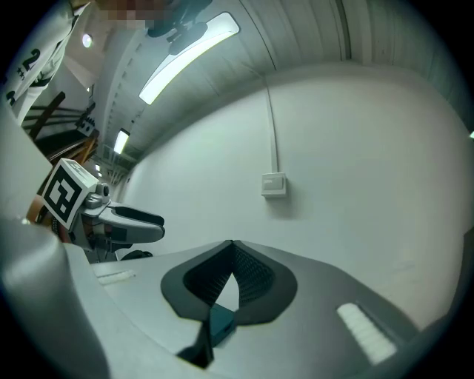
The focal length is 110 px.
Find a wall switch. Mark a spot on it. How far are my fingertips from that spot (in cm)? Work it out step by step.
Where the fingertips would meet: at (228, 239), depth ≈ 10.7 cm
Wall switch: at (274, 183), depth ≈ 37.1 cm
Forward = object depth − fingertip depth = 37.1 − 10.7 = 26.4 cm
Right of the fingertips ≈ 14.0 cm
Down from the fingertips ≈ -6.3 cm
Straight-line distance = √(forward² + right² + down²) = √(26.4² + 14.0² + (-6.3)²) = 30.5 cm
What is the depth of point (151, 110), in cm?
127.7
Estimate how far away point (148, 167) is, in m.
1.445
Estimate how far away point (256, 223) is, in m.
0.398
